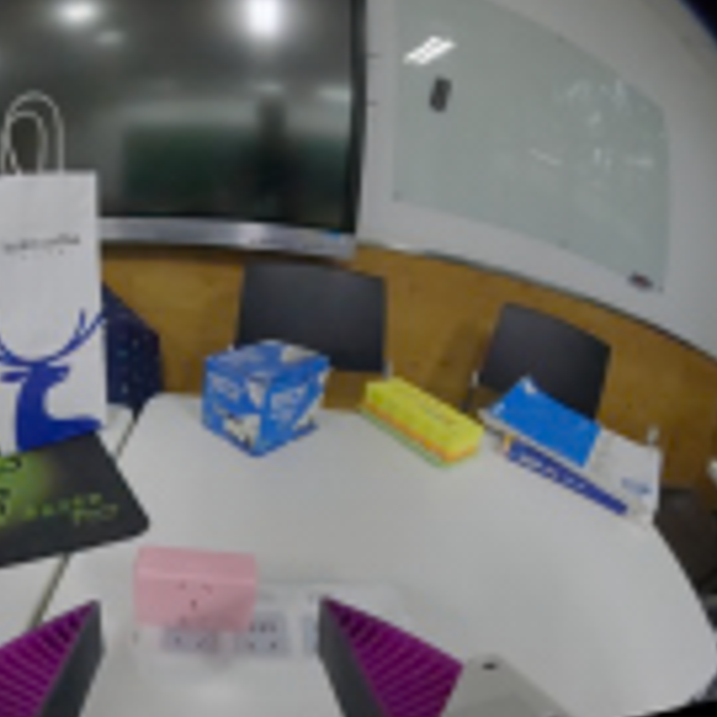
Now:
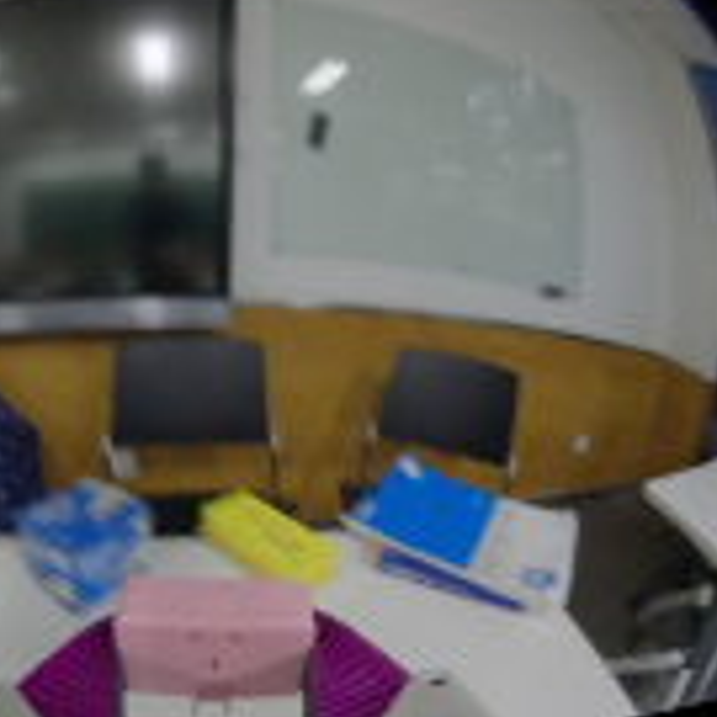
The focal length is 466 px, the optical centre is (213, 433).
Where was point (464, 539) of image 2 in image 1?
[579, 445]
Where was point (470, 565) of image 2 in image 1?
[585, 465]
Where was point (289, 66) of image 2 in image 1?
[407, 33]
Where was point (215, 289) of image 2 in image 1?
[341, 225]
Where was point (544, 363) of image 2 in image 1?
[629, 346]
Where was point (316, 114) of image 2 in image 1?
[437, 79]
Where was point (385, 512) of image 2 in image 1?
[514, 414]
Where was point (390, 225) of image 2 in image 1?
[501, 190]
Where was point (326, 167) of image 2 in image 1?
[447, 128]
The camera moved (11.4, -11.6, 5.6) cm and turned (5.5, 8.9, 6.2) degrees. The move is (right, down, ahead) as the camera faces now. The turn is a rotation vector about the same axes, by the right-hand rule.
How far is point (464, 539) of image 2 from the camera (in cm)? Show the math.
In image 1: (579, 445)
Lens distortion: too large to triangulate
Depth by eye: about 52.9 cm
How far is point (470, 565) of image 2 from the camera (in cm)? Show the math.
In image 1: (585, 465)
Lens distortion: too large to triangulate
Depth by eye: about 48.1 cm
